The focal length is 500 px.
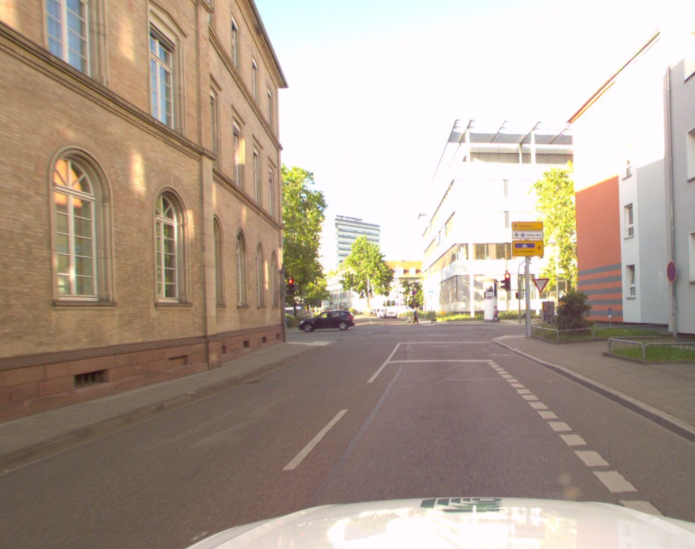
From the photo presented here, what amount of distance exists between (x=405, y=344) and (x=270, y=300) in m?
6.81

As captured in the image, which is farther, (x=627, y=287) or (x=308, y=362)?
(x=627, y=287)

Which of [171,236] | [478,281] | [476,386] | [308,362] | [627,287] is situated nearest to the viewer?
[476,386]

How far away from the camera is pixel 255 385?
40.1 feet

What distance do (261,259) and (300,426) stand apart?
17.0 meters

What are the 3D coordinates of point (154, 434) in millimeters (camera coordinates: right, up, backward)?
(-2546, -2199, -7429)

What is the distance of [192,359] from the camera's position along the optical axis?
13865 mm

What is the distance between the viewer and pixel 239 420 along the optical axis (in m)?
7.84

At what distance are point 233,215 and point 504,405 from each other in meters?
13.7

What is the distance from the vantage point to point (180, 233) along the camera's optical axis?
1407cm

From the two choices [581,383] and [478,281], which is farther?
[478,281]

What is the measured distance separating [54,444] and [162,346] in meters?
5.43

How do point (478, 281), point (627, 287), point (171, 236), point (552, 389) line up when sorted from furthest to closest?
point (478, 281)
point (627, 287)
point (171, 236)
point (552, 389)

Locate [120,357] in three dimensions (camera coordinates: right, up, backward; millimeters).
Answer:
(-4396, -1698, -11202)

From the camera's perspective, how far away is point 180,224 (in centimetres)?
1412

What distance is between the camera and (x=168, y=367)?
1292cm

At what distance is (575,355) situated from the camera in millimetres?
13615

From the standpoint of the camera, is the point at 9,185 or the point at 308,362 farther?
the point at 308,362

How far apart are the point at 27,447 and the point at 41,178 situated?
4812 millimetres

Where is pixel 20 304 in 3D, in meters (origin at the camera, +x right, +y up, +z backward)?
(-5.01, -0.53, -9.22)

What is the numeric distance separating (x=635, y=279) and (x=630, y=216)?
3022mm

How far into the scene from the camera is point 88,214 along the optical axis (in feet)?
37.3

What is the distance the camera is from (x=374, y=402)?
27.3ft
